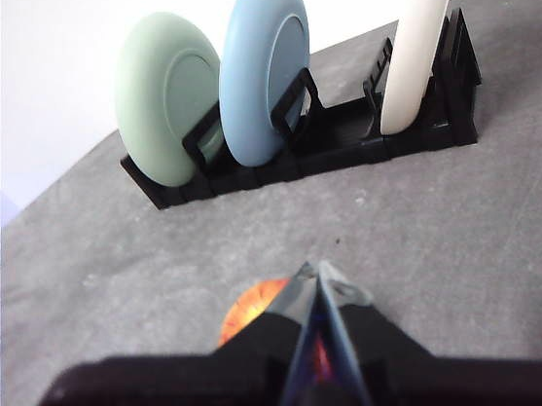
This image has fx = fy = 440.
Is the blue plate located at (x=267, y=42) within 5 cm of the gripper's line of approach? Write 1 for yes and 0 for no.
0

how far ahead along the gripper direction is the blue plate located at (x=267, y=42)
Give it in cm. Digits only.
28.8

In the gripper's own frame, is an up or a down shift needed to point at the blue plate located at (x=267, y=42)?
up

